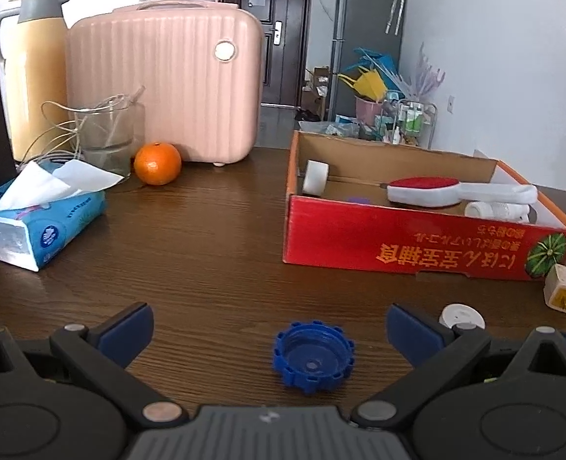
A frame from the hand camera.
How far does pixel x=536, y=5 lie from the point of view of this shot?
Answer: 35.9 inches
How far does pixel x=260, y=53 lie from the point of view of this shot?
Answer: 18.4 inches
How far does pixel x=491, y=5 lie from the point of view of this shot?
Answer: 48.5 inches
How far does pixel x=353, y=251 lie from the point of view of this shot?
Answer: 13.1 inches
